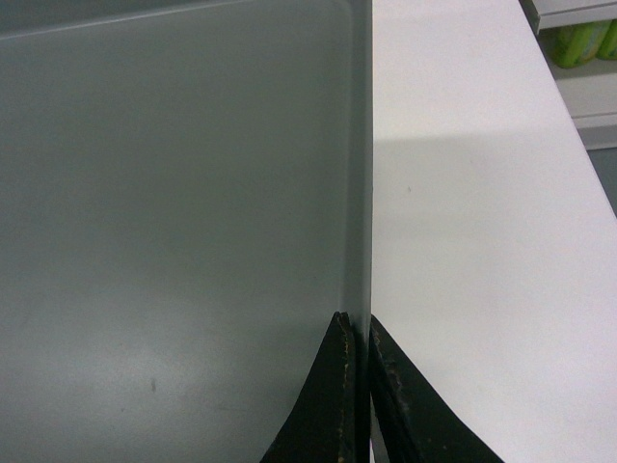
Depth to the surface at (204, 413), please. -> 4.1 in
So how far away from us is the surface at (348, 239) in this picture? -> 4.9 in
Is the surface at (366, 445) nearer to the point the photo was taken from than the surface at (16, 399)? Write 1 for yes and 0 for no. -> 1
Need depth of the surface at (278, 212) from the camera. -> 5.0 in
What depth would a depth sensor at the camera report for the surface at (163, 150)? -> 5.8 in
distance the surface at (366, 445) and the surface at (348, 239) -> 2.4 in
